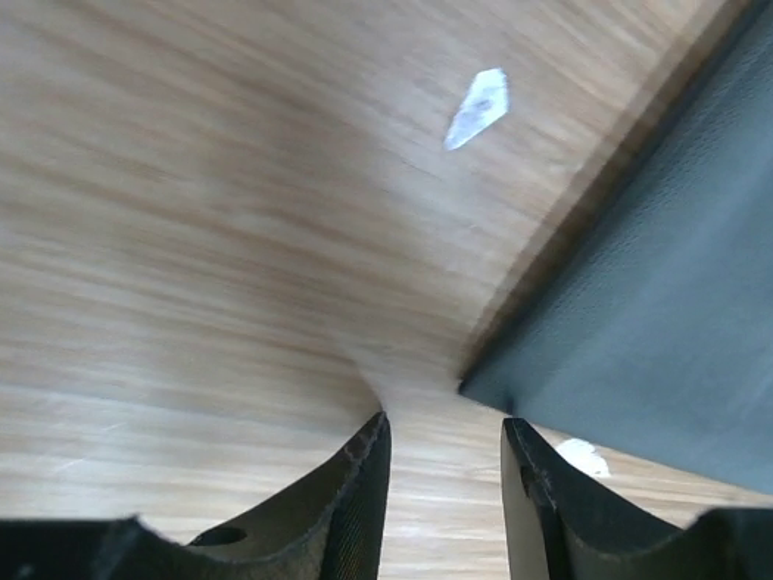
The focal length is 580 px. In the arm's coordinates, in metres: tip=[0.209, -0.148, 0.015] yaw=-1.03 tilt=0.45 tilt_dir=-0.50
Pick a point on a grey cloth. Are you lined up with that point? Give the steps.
Grey cloth: pixel (732, 331)
Spot straight below the gripper: (437, 409)
Error right in the picture ≈ 0.091 m
Error up in the picture ≈ 0.006 m
Picture right, in the arm's axes = (cos(yaw), sin(yaw)) = (cos(-1.03), sin(-1.03)) = (0.515, -0.857)
Picture up, in the arm's axes = (-sin(yaw), cos(yaw)) = (0.857, 0.515)
Move = error right × picture right + error up × picture up = 0.091 × (0.515, -0.857) + 0.006 × (0.857, 0.515) = (0.052, -0.075) m
Target = tip + move = (0.209, -0.148) + (0.052, -0.075) = (0.261, -0.223) m
Length of the move = √(0.052² + (-0.075)²) = 0.091 m
Lined up (within 0.02 m)? 0.091 ≥ 0.02, so no
